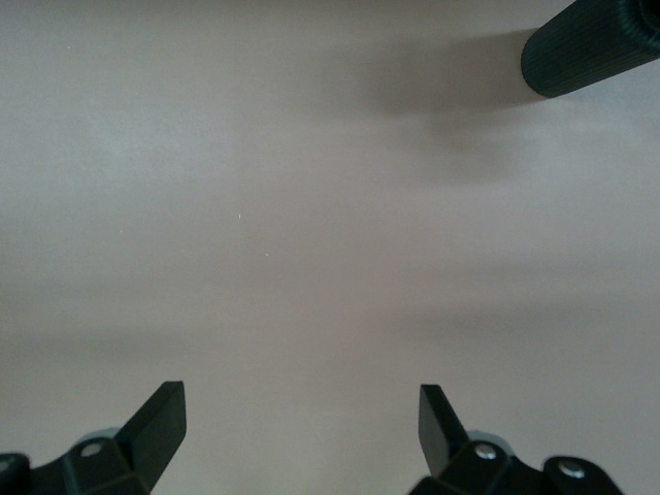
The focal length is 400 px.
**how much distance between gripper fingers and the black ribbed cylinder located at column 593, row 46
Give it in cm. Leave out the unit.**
45

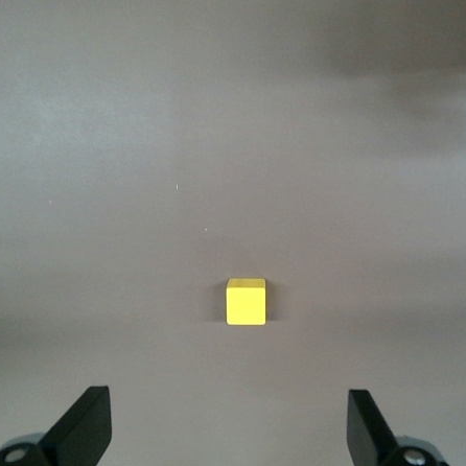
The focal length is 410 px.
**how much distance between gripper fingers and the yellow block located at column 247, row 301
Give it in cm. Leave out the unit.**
35

